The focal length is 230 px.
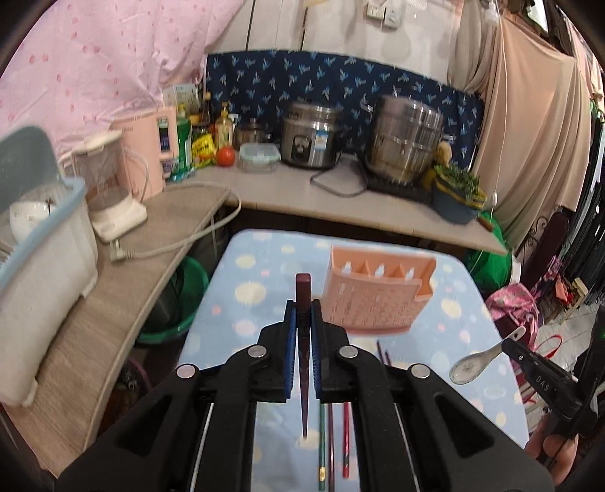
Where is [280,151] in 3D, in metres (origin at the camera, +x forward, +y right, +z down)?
(0.888, -0.094, -0.382)

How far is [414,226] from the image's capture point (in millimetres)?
670

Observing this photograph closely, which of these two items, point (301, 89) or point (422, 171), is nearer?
point (422, 171)

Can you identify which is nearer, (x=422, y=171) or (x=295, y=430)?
(x=295, y=430)

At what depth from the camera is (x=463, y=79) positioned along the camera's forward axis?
0.760 m

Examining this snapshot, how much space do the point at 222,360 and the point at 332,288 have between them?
21.0 cm

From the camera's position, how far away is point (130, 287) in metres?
0.315

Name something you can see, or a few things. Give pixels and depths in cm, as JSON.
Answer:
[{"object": "dark maroon chopstick", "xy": [304, 299], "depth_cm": 11.3}, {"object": "counter", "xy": [211, 194], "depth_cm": 59.5}, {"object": "pink perforated plastic utensil holder", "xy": [373, 299], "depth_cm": 33.4}]

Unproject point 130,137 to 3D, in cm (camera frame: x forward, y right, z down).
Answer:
(41.4, -43.1, -27.0)

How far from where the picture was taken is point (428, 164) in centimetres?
76.5

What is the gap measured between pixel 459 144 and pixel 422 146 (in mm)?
436

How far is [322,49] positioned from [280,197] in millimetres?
871

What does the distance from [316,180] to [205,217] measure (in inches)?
17.69

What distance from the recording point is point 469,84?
747 mm

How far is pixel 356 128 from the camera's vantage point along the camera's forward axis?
40.67 inches

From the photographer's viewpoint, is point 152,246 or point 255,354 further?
point 152,246

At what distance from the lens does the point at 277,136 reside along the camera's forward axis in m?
1.046

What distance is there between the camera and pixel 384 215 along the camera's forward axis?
2.281 ft
